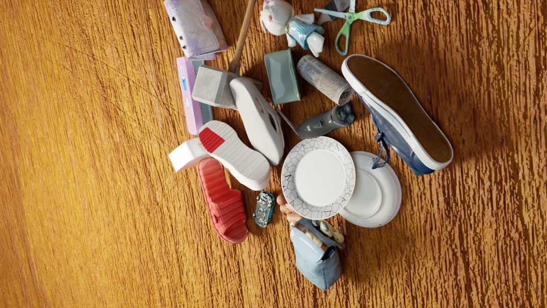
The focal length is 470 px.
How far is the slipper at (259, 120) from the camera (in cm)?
110.0
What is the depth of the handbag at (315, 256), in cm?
109.9
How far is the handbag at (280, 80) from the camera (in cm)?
106.8
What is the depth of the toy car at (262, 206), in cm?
122.1
